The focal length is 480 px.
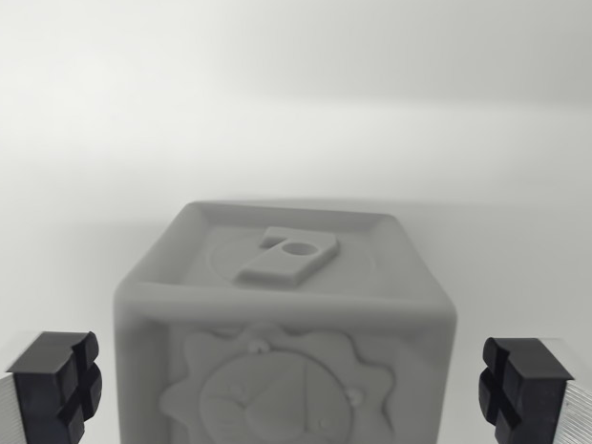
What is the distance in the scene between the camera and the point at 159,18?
0.364 feet

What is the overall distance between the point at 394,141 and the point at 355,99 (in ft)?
0.05

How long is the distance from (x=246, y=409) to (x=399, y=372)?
0.03m

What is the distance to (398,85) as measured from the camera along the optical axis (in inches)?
4.52

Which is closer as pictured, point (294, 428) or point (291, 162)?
point (294, 428)

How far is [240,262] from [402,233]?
0.05 meters

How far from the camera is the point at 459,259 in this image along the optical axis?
0.13 m

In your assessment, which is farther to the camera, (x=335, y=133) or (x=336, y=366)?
(x=335, y=133)

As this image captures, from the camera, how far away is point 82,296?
131 mm

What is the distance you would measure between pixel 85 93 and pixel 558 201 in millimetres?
119

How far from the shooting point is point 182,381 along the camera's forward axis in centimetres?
8.1

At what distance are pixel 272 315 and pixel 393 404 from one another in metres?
0.03

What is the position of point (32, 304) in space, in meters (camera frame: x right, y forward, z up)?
(-0.071, 0.132, -0.022)

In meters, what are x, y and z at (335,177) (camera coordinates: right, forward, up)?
(0.010, 0.121, 0.011)

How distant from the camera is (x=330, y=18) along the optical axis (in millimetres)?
111

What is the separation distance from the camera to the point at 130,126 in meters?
0.12

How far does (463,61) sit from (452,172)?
26 mm

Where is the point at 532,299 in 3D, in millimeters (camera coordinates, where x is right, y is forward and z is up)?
(64, 131, -21)

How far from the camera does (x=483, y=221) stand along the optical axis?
12.4 cm

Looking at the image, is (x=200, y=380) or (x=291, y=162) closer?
(x=200, y=380)

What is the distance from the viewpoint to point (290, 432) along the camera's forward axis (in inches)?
3.28
